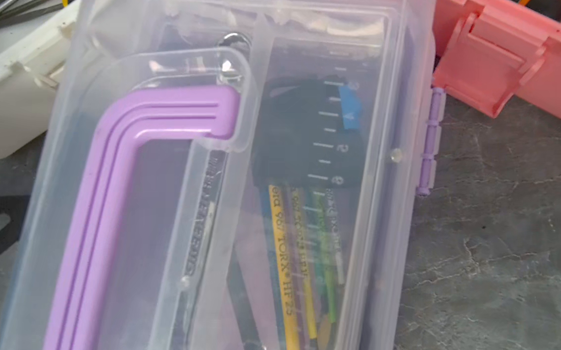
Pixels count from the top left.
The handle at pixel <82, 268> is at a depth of 0.12 meters.
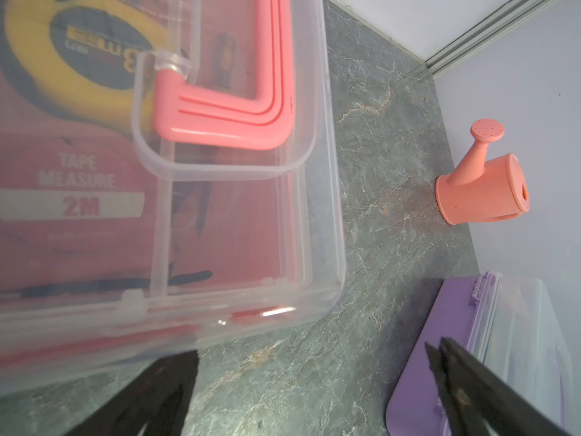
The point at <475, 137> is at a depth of 0.33 meters.
